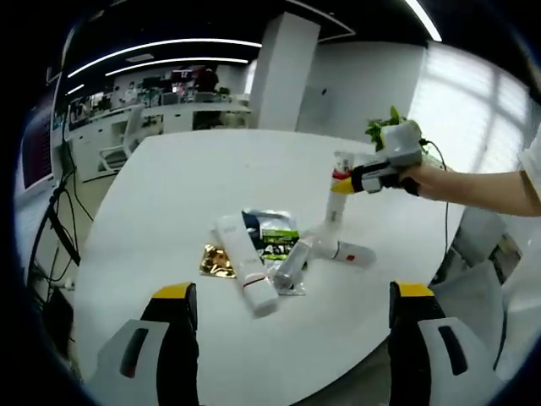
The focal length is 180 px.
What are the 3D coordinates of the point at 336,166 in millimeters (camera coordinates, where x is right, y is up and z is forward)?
(96, 84, 341)

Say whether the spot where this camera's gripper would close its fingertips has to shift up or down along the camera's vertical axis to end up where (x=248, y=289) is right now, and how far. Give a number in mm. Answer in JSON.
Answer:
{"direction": "down", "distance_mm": 59}

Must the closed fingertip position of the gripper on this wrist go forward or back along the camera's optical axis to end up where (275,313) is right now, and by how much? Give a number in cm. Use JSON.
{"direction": "forward", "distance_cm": 9.7}

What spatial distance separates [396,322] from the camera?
6.5 cm

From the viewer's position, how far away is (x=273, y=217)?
15.19 inches

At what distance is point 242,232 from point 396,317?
270 millimetres

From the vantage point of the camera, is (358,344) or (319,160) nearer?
(358,344)

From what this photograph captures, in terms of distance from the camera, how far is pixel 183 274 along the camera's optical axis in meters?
0.23

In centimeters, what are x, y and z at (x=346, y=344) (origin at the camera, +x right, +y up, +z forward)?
(8.3, -19.3, 19.0)

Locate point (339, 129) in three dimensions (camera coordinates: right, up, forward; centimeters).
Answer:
(87.9, 133.3, 275.5)

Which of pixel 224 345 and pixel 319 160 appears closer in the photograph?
pixel 224 345

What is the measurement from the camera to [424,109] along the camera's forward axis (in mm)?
1496

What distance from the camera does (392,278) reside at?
302mm

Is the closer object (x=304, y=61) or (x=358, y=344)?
(x=358, y=344)

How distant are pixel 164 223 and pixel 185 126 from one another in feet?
6.77

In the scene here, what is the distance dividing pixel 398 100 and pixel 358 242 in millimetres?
2470

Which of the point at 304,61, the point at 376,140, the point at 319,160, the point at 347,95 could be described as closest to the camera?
the point at 319,160

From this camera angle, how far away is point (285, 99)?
2495 millimetres

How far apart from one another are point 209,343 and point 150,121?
18.622 ft

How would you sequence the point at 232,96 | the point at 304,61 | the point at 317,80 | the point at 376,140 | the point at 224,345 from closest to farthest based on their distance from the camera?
1. the point at 224,345
2. the point at 376,140
3. the point at 304,61
4. the point at 317,80
5. the point at 232,96

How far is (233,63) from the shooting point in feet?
13.87

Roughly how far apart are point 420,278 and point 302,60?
9.995 ft

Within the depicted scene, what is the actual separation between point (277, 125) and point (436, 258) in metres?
2.90

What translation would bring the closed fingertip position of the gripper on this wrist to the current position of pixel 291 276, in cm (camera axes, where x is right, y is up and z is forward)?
(0.8, -4.5, 11.8)

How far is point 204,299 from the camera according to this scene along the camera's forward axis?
212 mm

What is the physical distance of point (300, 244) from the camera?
29.7cm

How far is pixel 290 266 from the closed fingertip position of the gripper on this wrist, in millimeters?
135
